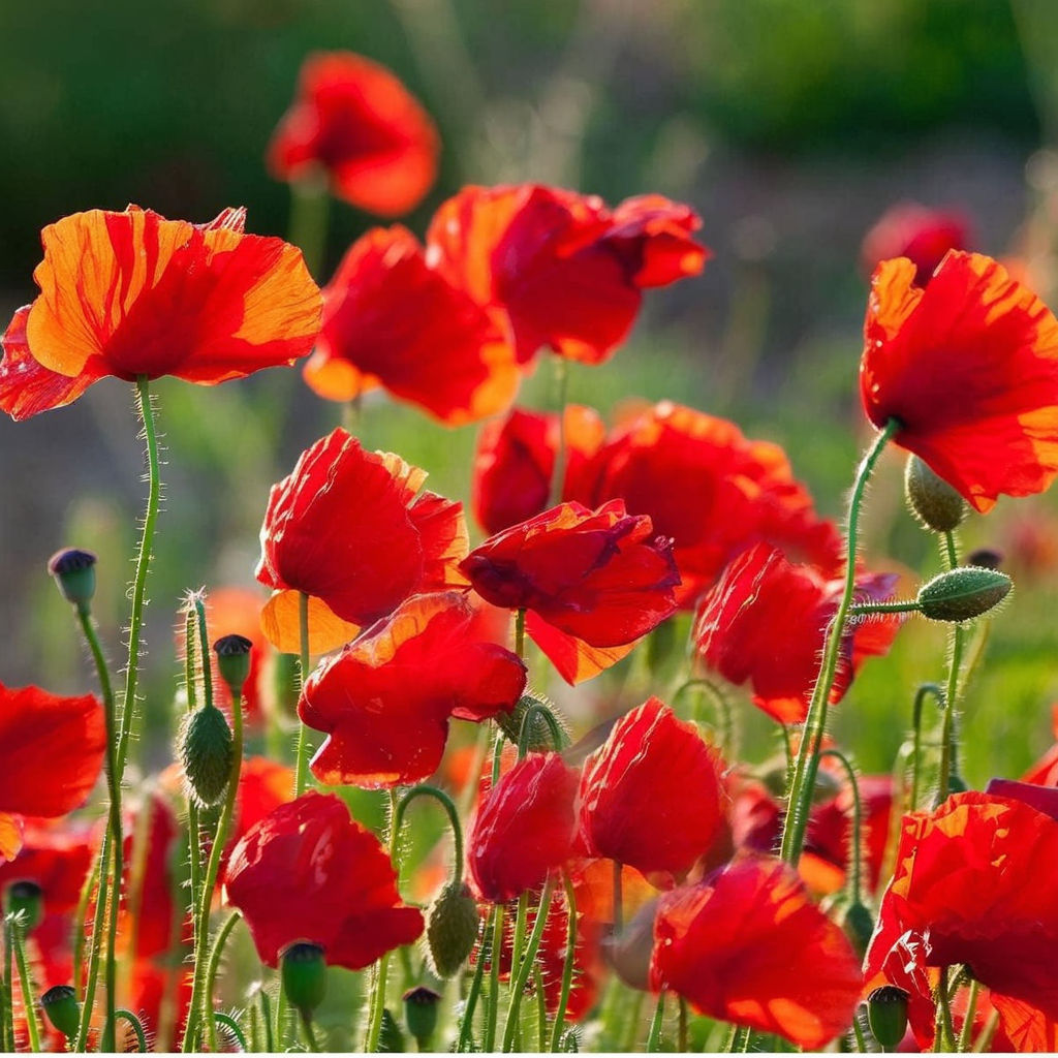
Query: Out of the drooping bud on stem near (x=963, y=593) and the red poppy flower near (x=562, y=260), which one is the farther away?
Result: The red poppy flower
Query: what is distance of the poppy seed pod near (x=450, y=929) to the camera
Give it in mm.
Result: 575 mm
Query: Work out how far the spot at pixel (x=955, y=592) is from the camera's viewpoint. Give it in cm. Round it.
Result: 58 cm
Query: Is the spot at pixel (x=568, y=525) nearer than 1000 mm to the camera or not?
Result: Yes
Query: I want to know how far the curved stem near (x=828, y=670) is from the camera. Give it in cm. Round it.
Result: 58 cm
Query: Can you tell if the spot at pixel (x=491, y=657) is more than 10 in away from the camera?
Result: Yes
